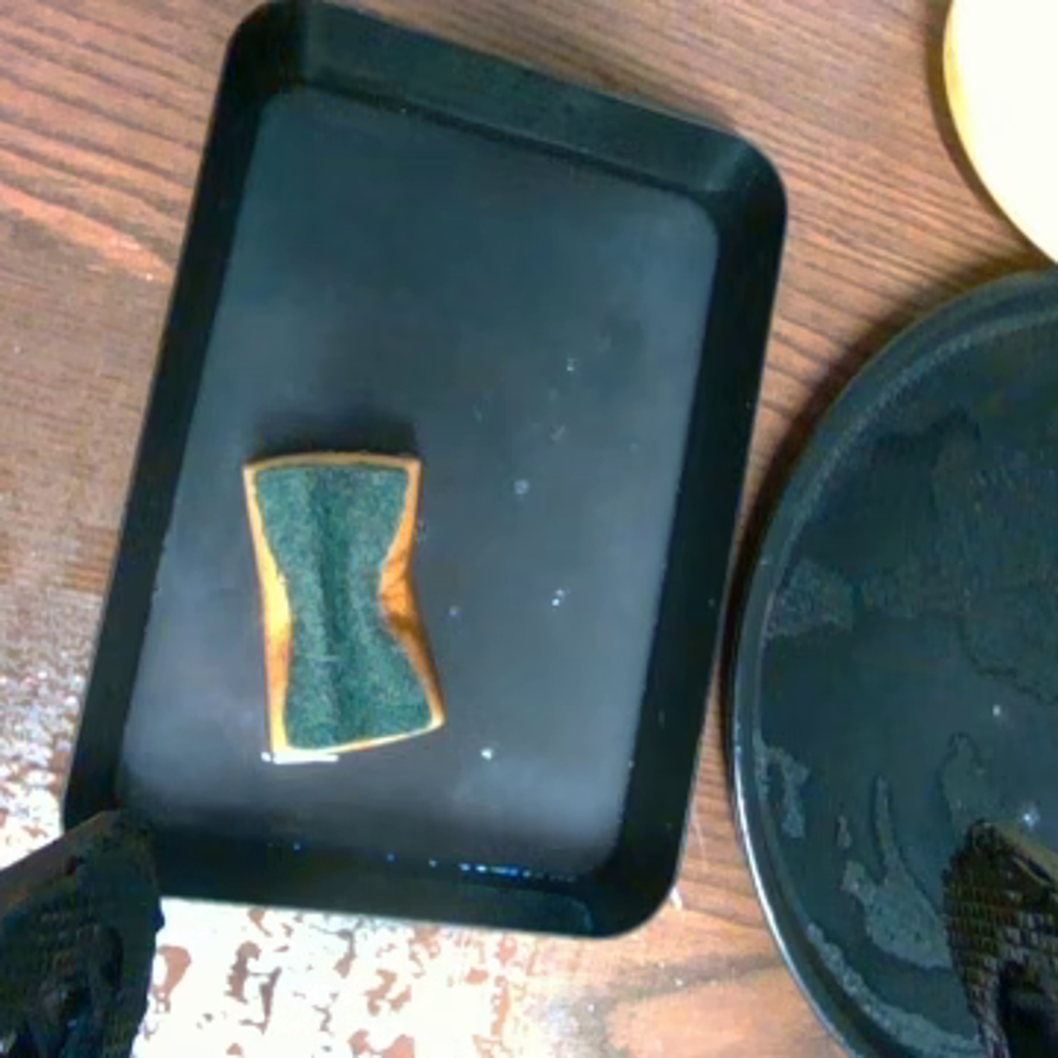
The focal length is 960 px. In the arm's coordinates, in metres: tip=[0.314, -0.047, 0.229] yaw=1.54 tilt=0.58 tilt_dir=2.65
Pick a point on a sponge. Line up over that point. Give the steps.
Sponge: at (354, 700)
Where the gripper would land: (358, 676)
Gap right in the image ≈ -0.002 m
Gap up in the image ≈ -0.008 m
Image right, in the arm's axes = (cos(yaw), sin(yaw)) = (cos(1.54), sin(1.54)) = (0.031, 1.000)
Image up, in the arm's axes = (-sin(yaw), cos(yaw)) = (-1.000, 0.031)
Move = gap right * image right + gap up * image up = -0.002 * (0.031, 1.000) + (-0.008) * (-1.000, 0.031) = (0.008, -0.002) m
Goal = tip + move = (0.314, -0.047) + (0.008, -0.002) = (0.322, -0.049) m
Length of the move = sqrt(0.008^2 + (-0.002)^2) = 0.008 m
Lined up to begin with (within 0.02 m)? 0.008 < 0.02, so yes
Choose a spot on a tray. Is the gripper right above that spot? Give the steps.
Tray: at (483, 251)
Where the gripper would land: (358, 676)
Gap right in the image ≈ 0.042 m
Gap up in the image ≈ 0.146 m
Image right, in the arm's axes = (cos(yaw), sin(yaw)) = (cos(1.54), sin(1.54)) = (0.031, 1.000)
Image up, in the arm's axes = (-sin(yaw), cos(yaw)) = (-1.000, 0.031)
Move = gap right * image right + gap up * image up = 0.042 * (0.031, 1.000) + 0.146 * (-1.000, 0.031) = (-0.145, 0.047) m
Goal = tip + move = (0.314, -0.047) + (-0.145, 0.047) = (0.169, 0.000) m
Length of the move = sqrt((-0.145)^2 + 0.047^2) = 0.152 m
Lined up (within 0.02 m)? 0.152 >= 0.02, so no
